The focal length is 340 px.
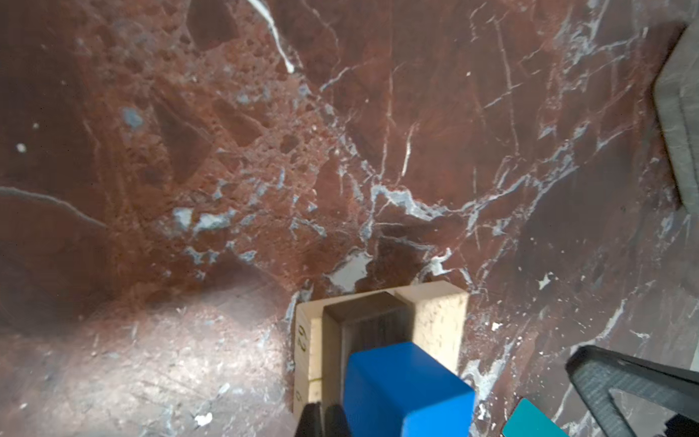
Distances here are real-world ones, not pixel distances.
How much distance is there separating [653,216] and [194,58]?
0.37 m

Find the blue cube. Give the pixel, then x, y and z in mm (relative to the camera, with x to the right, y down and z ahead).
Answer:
(409, 413), at (16, 50, 92)

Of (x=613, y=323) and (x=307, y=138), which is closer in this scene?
(x=307, y=138)

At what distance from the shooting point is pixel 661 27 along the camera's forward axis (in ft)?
0.82

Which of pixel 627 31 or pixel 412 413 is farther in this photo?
pixel 627 31

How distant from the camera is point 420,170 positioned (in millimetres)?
157

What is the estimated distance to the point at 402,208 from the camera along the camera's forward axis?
6.13 inches

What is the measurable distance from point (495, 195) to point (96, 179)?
0.18 metres

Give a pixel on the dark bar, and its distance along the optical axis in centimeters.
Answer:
(369, 320), 11.8 centimeters

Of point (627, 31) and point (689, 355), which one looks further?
point (689, 355)

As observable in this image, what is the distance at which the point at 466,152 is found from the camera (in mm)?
171

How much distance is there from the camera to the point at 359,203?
0.468 feet

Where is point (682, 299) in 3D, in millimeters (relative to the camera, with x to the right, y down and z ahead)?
(373, 86, 403)

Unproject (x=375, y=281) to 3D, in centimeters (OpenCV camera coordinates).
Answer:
(1.1, 2.7, 15.5)

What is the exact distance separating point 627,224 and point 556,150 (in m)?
0.13

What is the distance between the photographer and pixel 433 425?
98 mm

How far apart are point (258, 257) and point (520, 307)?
0.18 metres

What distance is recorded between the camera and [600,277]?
10.99 inches

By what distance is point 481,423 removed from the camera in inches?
8.95
